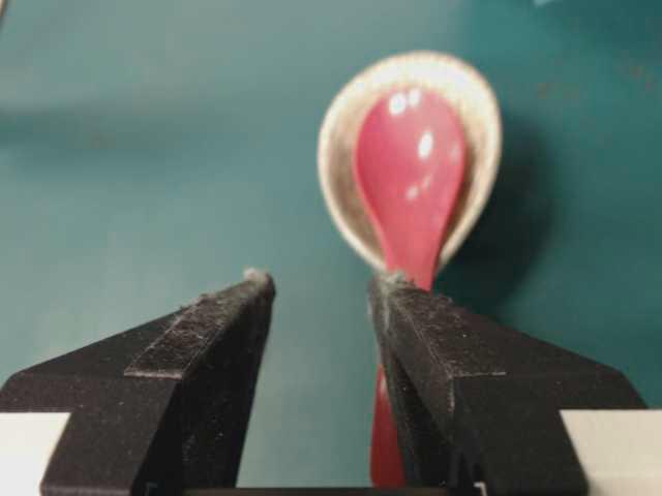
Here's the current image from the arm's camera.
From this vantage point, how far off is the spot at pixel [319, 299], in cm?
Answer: It's about 24.8 cm away.
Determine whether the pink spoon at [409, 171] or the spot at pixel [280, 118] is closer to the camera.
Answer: Looks like the pink spoon at [409, 171].
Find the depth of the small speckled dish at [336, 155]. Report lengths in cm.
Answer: 24.8 cm or so.
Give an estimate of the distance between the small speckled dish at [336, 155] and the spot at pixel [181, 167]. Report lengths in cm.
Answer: 9.2 cm
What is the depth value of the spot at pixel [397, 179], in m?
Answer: Estimated at 0.241 m.
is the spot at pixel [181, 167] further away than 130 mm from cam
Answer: yes
